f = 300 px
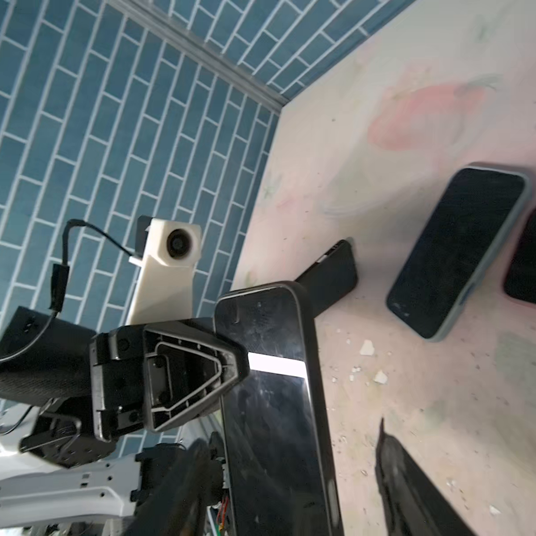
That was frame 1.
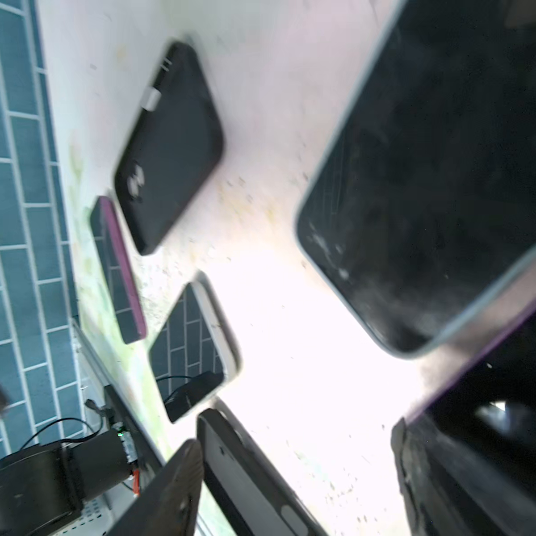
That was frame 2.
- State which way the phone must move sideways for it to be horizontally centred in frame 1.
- Left
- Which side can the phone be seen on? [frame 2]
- Left
